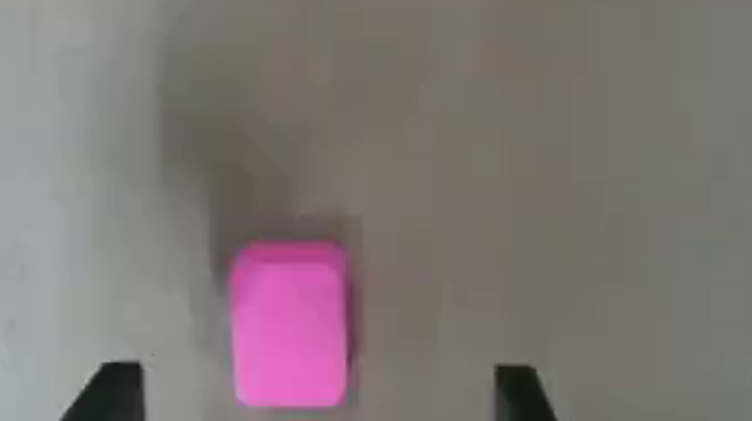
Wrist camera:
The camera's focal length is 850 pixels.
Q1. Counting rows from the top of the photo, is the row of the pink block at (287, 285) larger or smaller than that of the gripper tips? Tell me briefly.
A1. The row number is smaller for the pink block at (287, 285).

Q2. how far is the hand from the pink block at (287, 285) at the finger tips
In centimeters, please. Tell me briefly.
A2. It's 2.6cm.

